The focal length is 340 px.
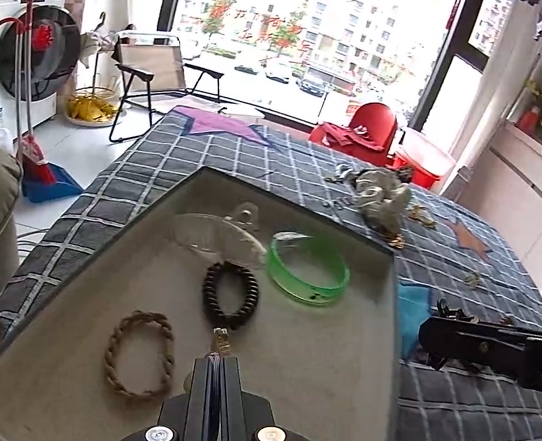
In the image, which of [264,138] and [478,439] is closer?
[478,439]

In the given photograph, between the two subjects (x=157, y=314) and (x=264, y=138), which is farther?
(x=264, y=138)

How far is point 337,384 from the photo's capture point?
213 millimetres

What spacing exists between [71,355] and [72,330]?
0.016 meters

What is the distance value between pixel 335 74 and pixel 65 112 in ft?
5.635

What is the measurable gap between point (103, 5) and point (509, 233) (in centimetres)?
265.5

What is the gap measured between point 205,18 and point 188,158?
1957mm

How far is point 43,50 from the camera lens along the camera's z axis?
48.97 inches

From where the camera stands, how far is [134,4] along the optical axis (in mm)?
1635

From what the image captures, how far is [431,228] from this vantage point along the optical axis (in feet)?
1.702

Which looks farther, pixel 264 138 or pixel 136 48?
pixel 136 48

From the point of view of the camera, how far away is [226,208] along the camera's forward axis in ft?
1.087

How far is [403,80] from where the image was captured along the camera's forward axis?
6.851ft

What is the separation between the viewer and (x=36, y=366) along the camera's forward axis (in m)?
0.140

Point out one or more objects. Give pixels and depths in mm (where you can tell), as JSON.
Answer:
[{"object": "small pendant charm", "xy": [222, 341]}, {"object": "tray", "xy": [325, 372], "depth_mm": 218}]

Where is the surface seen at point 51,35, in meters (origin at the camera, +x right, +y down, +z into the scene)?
(-0.970, -0.943, 1.213)

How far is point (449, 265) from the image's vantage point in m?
0.434

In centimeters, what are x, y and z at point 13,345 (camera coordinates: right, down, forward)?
(-13.0, 5.9, 12.9)
